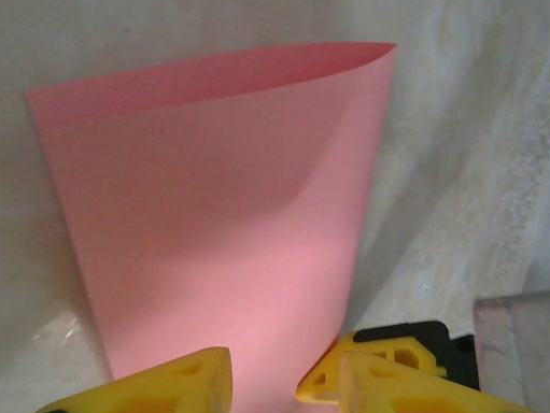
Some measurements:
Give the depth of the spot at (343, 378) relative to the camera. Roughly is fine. The camera is 3 in from the spot at (343, 378).
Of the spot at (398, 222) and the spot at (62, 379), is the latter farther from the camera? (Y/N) N
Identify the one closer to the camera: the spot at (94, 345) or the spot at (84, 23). The spot at (84, 23) is nearer the lens.
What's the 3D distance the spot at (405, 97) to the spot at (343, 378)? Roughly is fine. Straight line: 5 in.
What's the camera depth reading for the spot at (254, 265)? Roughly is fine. I'd say 5 in.
